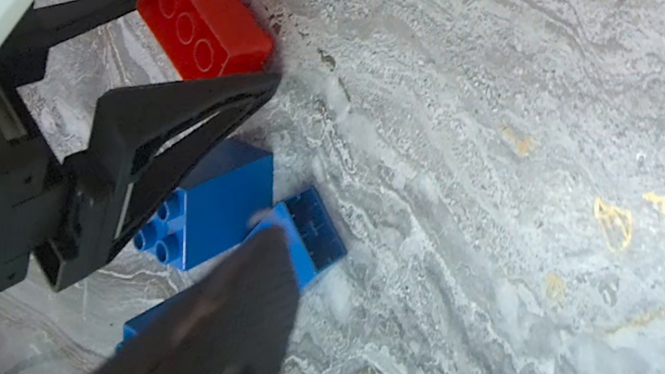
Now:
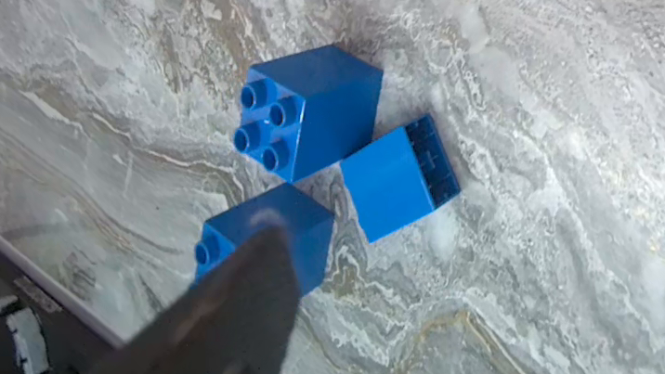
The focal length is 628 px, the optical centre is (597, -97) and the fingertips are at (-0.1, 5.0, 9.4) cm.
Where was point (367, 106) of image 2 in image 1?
[263, 189]
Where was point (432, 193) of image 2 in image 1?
[314, 259]
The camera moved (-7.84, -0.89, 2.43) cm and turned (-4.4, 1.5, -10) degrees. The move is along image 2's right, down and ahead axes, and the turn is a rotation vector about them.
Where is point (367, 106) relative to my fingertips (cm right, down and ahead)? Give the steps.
Same point in image 1: (263, 189)
Lens distortion: small
Without the rotation = (263, 189) rotated by (4.4, -1.5, 10) degrees = (211, 75)
Shift in x = 211 - 367 = -156 px
Pixels from centre = 211 - 597 = -386 px
Depth = (focal length · move right - pixels from centre · move ahead) / shift = (628 · (-7.84) - (-386) · 2.43) / (-156) = (-4923.52 - (-937.98)) / (-156) = -3985.54 / (-156) = 25.5 cm
Right of the camera ≈ -9.4 cm
Down from the camera ≈ 7.7 cm
Offset = (right, down, depth) - fingertips = (-9.4, 7.7, 25.5) - (-0.1, 5.0, 9.4) = (-9.3, 2.7, 16.1) cm
Is that point where the fingertips would close? no
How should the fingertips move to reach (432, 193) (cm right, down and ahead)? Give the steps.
Same point in image 1: (314, 259)
Lens distortion: small
Without the rotation = (314, 259) rotated by (4.4, -1.5, 10) degrees = (252, 149)
Shift in x = 252 - 432 = -180 px
Pixels from centre = 252 - 597 = -345 px
Depth = (focal length · move right - pixels from centre · move ahead) / shift = (628 · (-7.84) - (-345) · 2.43) / (-180) = (-4923.52 - (-838.35)) / (-180) = -4085.17 / (-180) = 22.7 cm
Right of the camera ≈ -6.0 cm
Down from the camera ≈ 9.8 cm
Offset = (right, down, depth) - fingertips = (-6.0, 9.8, 22.7) - (-0.1, 5.0, 9.4) = (-5.9, 4.8, 13.3) cm
Is that point where the fingertips would close? no
